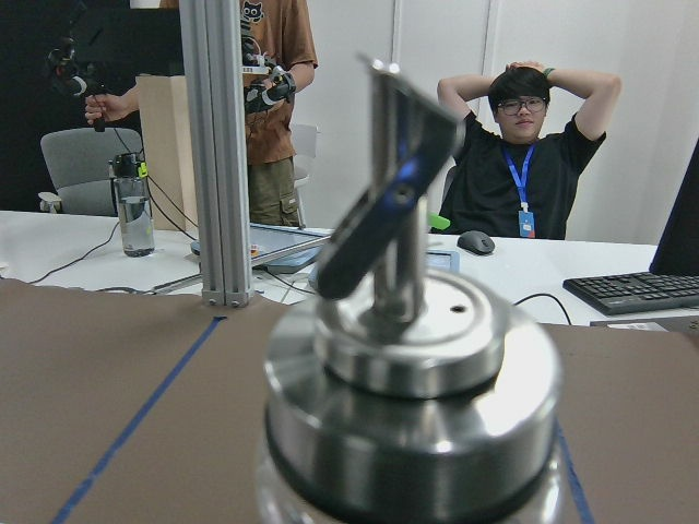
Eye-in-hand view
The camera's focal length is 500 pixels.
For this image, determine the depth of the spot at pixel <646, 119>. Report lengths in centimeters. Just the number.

230.4

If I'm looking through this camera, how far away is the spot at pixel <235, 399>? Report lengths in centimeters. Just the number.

51.5

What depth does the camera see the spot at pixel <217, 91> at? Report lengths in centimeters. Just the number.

59.4

